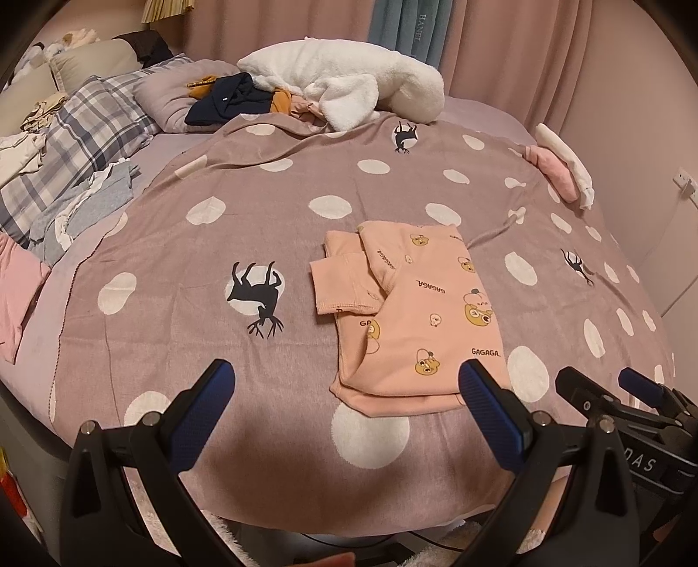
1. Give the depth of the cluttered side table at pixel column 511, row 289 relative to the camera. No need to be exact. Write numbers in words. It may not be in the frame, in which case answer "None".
None
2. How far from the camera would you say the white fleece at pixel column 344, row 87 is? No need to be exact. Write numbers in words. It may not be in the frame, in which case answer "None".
twenty inches
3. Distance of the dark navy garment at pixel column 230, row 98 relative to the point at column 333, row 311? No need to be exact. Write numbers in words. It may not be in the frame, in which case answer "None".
twenty-six inches
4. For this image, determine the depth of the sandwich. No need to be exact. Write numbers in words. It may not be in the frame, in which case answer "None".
None
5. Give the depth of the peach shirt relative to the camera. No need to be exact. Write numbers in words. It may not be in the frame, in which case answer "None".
nine inches
